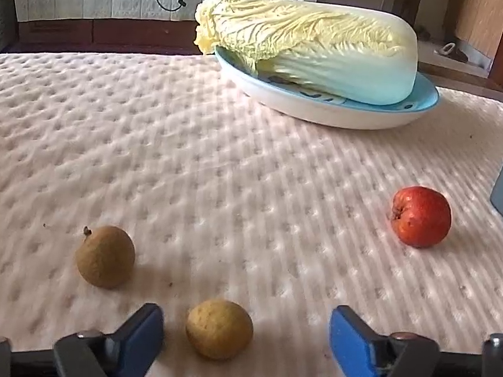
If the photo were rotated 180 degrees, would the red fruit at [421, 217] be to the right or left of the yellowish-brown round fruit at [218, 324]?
left
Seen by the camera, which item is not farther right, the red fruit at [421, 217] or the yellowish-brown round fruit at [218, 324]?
the yellowish-brown round fruit
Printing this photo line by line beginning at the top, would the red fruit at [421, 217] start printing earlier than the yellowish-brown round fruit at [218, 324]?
yes
